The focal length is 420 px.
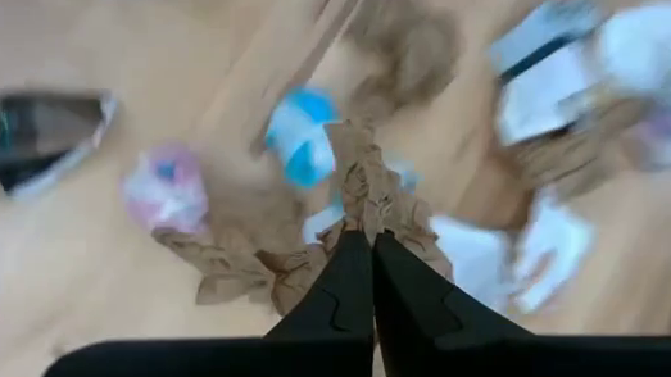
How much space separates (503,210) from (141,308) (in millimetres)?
256

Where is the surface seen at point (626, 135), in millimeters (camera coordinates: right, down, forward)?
(238, -44, 336)

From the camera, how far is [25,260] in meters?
0.234

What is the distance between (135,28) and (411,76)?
0.173 metres

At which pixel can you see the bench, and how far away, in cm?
(0, 278), 23.1 cm

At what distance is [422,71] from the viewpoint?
269mm

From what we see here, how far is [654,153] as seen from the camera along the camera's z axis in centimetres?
32.4

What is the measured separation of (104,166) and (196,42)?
0.094m

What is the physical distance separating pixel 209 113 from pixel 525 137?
8.61 inches

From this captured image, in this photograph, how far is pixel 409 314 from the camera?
0.067 m

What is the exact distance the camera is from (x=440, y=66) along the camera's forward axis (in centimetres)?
27.3

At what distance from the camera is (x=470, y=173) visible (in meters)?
0.304

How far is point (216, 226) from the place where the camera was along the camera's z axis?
9.90 inches

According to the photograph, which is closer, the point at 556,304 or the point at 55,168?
the point at 55,168

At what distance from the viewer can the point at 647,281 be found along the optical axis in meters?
0.344

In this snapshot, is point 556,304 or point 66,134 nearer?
point 66,134

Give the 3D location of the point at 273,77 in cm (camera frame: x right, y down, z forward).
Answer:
(-4.0, -7.2, 26.9)

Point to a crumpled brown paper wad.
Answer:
[365, 189]

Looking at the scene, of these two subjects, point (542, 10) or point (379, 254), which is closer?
point (379, 254)
